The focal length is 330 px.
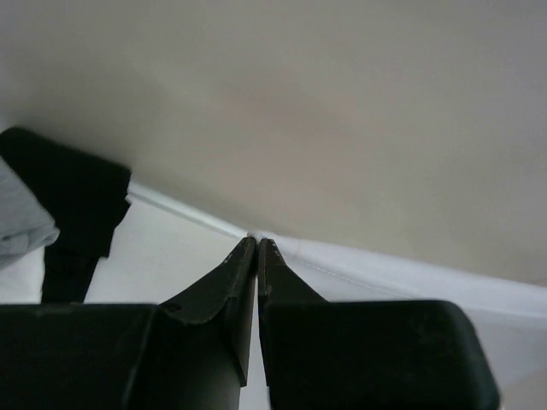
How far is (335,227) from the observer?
60.0 centimetres

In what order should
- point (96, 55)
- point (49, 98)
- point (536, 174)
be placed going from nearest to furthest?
point (96, 55), point (49, 98), point (536, 174)

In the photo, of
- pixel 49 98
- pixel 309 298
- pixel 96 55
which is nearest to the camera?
pixel 309 298

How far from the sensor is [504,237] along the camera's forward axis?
0.582 meters

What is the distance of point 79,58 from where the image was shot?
0.367 m

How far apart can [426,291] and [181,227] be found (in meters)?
0.466

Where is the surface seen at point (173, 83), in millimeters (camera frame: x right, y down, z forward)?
(-109, -146, 383)

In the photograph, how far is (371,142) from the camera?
429mm

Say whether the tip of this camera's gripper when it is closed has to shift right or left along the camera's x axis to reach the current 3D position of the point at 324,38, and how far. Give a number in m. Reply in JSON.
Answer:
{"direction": "right", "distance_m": 0.061}

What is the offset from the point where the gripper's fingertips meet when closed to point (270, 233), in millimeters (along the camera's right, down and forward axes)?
(11, 28, 481)

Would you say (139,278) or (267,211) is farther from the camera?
(267,211)

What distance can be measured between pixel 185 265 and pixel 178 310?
0.462 meters

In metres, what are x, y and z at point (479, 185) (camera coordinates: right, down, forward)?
(0.307, -0.035, 0.478)

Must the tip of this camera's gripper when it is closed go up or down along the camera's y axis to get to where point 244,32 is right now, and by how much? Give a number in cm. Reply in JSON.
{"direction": "up", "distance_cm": 19.3}

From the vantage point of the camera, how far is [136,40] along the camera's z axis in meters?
0.345

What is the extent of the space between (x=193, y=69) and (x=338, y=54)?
157 millimetres

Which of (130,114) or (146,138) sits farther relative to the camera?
(146,138)

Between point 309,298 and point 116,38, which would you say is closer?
point 309,298

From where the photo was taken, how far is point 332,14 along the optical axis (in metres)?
0.308

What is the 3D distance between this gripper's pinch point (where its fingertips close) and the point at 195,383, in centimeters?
9.9

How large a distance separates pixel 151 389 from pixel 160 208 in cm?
52.5

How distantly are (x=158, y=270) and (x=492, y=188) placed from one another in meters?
0.503

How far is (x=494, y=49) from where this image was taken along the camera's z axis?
1.056ft

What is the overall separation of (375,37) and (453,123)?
6.01 inches

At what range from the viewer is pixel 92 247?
0.417m

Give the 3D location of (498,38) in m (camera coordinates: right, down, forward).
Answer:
(0.220, -0.163, 0.314)

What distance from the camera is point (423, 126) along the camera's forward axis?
40.3 centimetres
